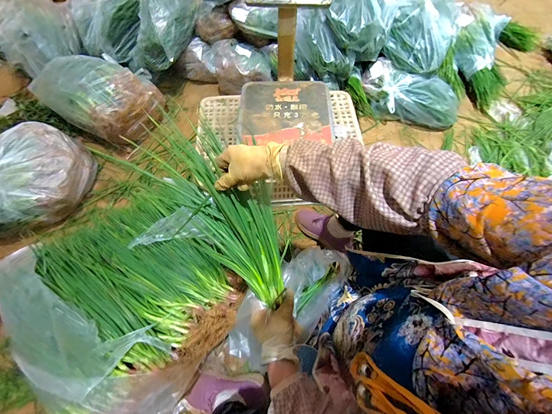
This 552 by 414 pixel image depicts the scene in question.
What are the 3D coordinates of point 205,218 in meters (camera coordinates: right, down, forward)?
(-0.126, 0.020, 0.421)

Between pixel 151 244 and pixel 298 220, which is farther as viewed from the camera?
pixel 298 220

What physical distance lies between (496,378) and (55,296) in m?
0.69

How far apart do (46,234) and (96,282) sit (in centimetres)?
54.9

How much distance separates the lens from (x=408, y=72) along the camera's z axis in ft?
3.33

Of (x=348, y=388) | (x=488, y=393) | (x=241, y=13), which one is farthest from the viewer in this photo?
(x=241, y=13)

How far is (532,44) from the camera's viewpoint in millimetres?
1064

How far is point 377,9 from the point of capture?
0.88 meters

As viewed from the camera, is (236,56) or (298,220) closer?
(298,220)

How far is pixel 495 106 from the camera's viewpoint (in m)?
1.08

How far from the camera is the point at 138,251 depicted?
1.999 feet

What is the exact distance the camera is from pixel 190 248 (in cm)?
67.3

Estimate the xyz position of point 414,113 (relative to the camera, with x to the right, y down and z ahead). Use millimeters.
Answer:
(601, -404, 1027)

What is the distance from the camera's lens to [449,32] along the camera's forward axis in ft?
3.28

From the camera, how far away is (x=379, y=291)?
0.46 m

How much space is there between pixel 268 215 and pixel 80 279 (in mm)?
441

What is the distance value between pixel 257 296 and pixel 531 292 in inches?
13.36

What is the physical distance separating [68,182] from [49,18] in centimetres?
79.5

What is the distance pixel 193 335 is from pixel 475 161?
1.22 m

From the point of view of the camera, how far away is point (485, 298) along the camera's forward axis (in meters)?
0.21

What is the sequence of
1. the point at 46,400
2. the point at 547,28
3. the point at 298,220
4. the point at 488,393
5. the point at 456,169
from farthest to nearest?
the point at 547,28 > the point at 298,220 > the point at 46,400 > the point at 456,169 > the point at 488,393

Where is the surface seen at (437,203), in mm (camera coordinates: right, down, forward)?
(176, -4, 258)

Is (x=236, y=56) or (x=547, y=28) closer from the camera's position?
(x=236, y=56)
